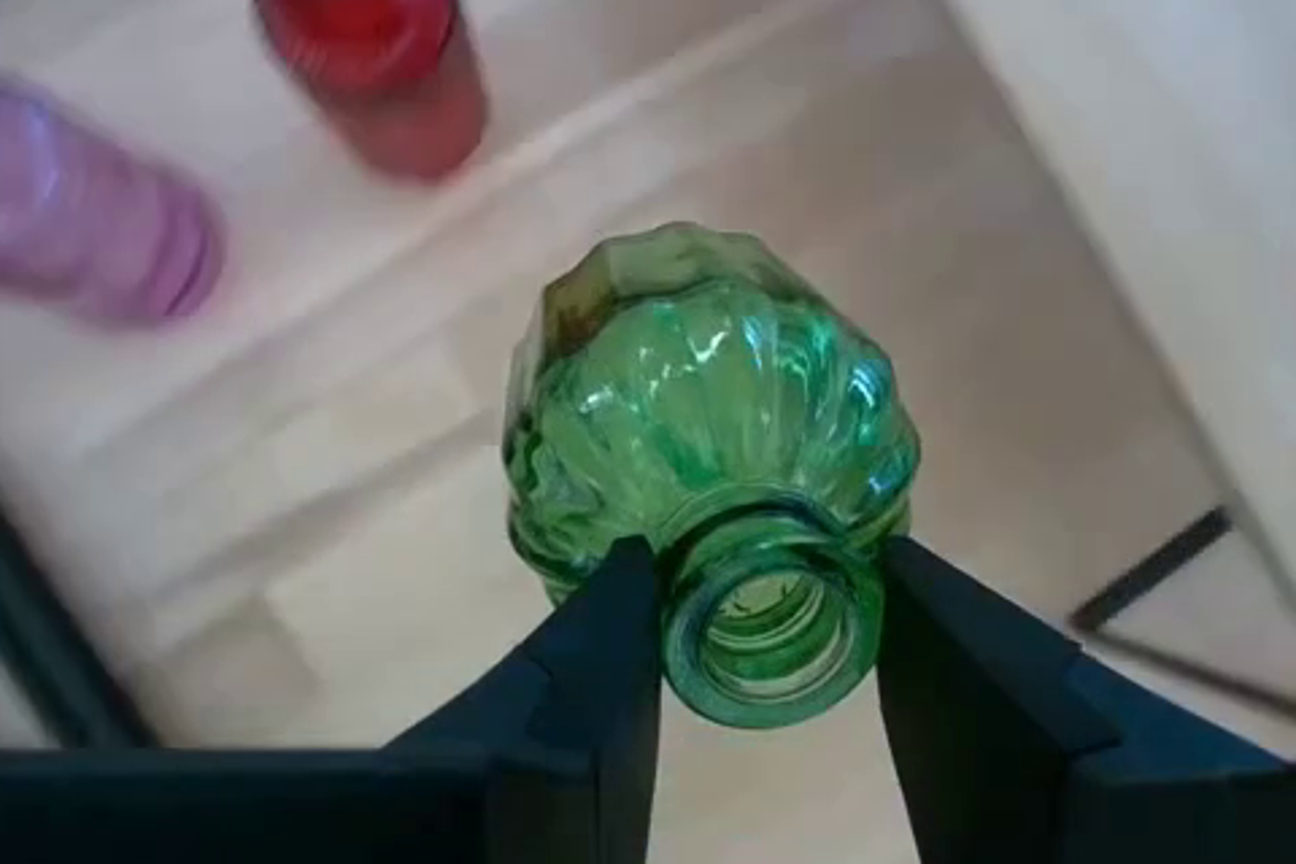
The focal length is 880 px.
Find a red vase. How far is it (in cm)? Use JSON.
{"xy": [360, 12], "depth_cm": 23.6}
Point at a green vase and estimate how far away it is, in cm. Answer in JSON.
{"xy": [714, 438], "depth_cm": 10.8}
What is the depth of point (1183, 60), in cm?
21.8
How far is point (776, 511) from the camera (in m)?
0.101
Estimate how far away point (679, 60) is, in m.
0.349
